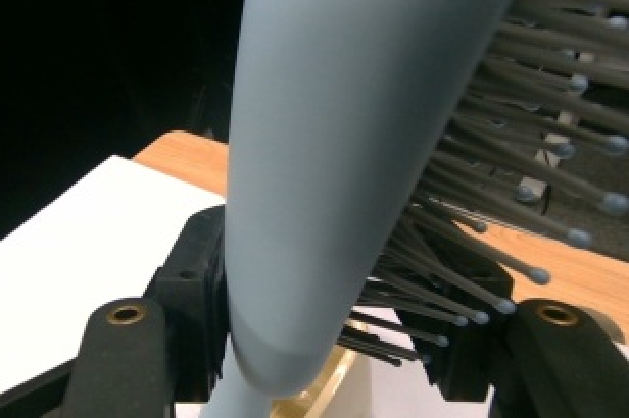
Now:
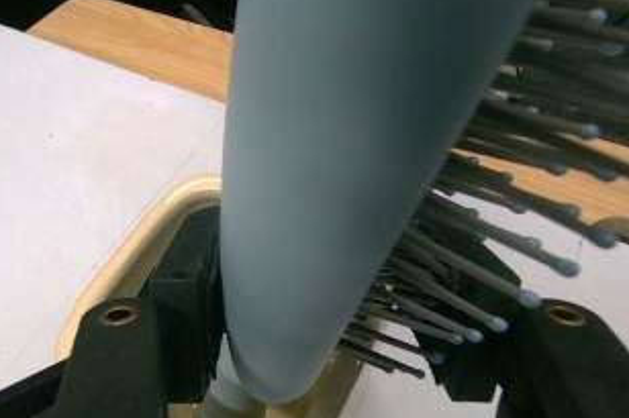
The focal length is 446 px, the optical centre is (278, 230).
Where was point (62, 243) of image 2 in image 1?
hidden
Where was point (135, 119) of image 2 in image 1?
hidden
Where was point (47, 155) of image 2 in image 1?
[147, 252]
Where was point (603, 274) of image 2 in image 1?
hidden
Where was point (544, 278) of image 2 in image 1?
hidden
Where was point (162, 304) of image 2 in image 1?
on the gripper
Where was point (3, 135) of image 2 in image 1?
[116, 237]
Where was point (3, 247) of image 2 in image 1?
hidden
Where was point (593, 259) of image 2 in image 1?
hidden
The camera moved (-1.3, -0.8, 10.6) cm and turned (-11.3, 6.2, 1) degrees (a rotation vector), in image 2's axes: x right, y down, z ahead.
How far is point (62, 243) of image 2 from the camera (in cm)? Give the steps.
In image 1: hidden, so can't triangulate
Depth by eye ≈ 27.7 cm
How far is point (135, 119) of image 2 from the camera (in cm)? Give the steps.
In image 1: hidden, so can't triangulate
Depth by eye ≈ 33.4 cm
